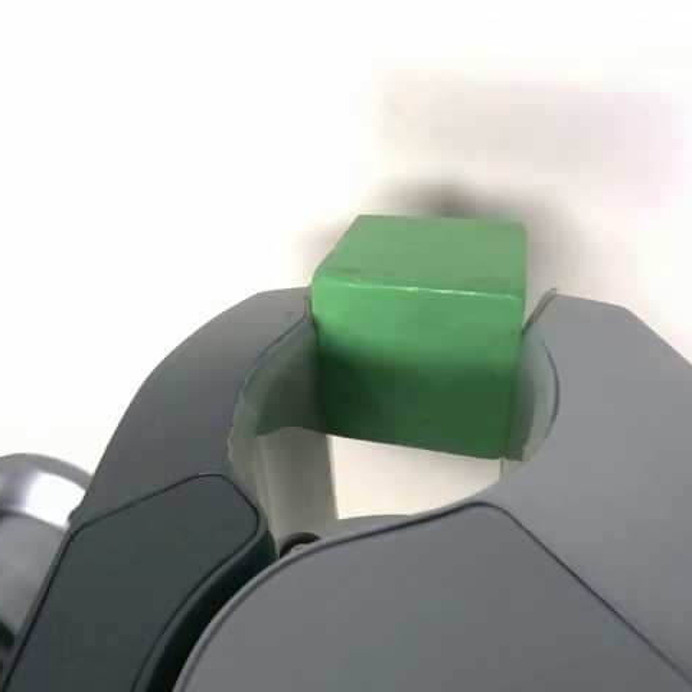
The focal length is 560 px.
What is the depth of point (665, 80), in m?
0.176
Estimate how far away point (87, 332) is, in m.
0.269
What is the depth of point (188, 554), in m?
0.065
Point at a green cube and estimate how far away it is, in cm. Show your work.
Location: (417, 296)
Opposite edges: (317, 326), (519, 340)
Size in the image = √((519 - 317)² + (340 - 326)²) = 202 px
True size ≈ 3.6 cm
Depth = focal length · true size / size in the image = 560 · 3.6 / 202 = 10.0 cm
